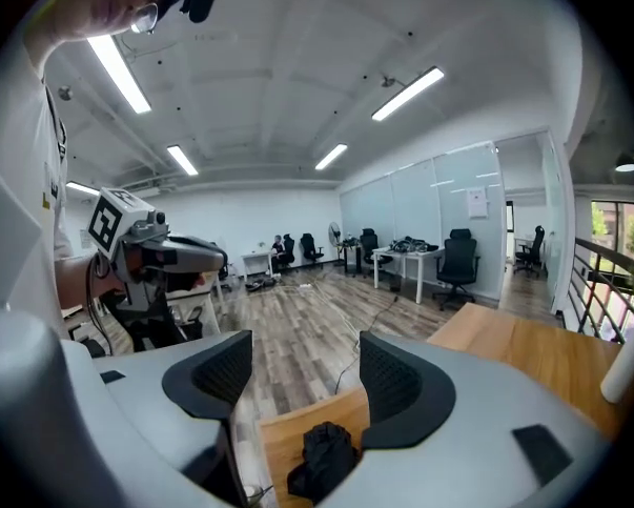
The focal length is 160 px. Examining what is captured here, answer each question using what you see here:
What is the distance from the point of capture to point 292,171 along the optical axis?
4.402 m

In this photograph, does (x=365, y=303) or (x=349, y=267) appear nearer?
(x=365, y=303)

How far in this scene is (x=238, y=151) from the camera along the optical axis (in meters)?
3.649

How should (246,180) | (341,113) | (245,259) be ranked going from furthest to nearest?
(245,259) → (246,180) → (341,113)

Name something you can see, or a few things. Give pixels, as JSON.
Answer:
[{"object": "umbrella", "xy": [324, 456]}]

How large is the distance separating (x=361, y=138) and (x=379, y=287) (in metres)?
3.783

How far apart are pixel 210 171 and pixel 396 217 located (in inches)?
191.90

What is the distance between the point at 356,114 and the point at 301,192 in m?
2.805

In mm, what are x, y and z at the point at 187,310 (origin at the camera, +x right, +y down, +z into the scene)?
(-2127, 947, 2093)

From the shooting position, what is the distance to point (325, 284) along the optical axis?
135.26 inches

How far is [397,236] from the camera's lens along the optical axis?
3517 millimetres

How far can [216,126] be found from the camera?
8.145 ft

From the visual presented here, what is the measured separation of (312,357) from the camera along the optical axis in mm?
1393

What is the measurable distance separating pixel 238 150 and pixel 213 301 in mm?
3862

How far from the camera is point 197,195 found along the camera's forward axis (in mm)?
3753

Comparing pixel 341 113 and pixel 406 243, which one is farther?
pixel 341 113

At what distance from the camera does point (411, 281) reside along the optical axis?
3053 mm

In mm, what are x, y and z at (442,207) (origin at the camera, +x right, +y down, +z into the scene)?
(2292, -839, 2467)
